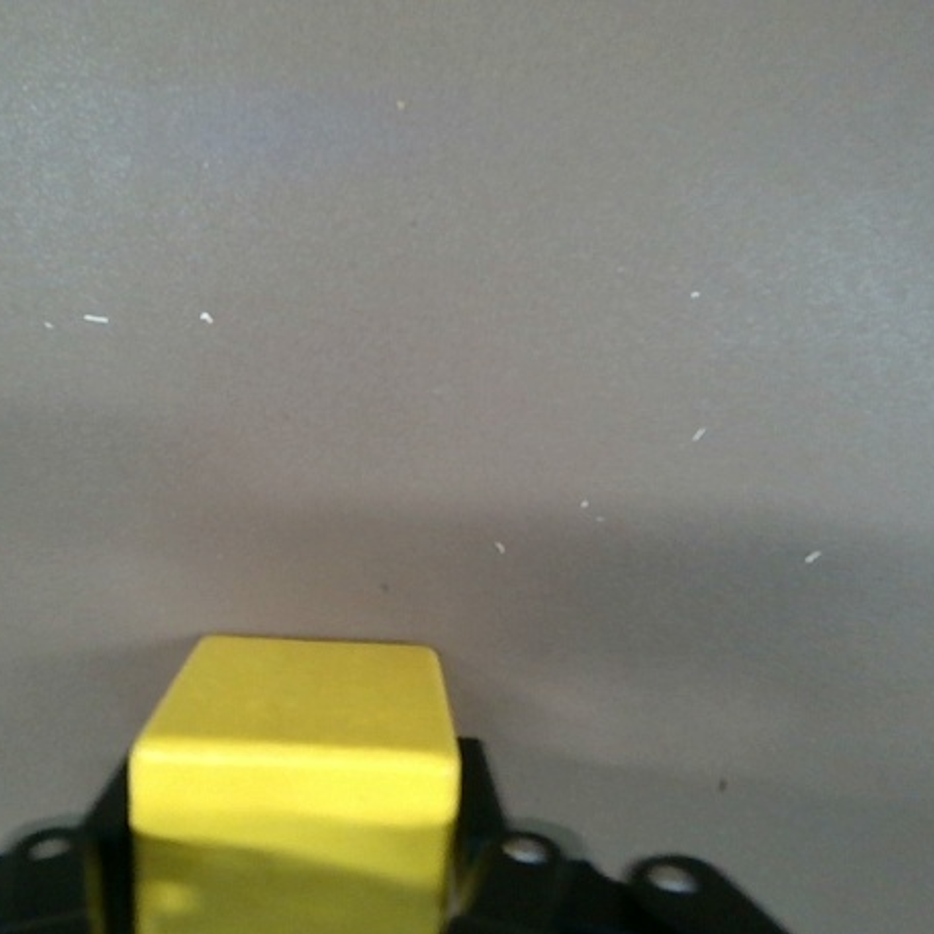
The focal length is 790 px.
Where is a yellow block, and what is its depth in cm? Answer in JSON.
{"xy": [293, 777], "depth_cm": 11.8}
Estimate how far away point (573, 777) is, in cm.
16.9
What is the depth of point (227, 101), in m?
0.15
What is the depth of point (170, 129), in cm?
14.8
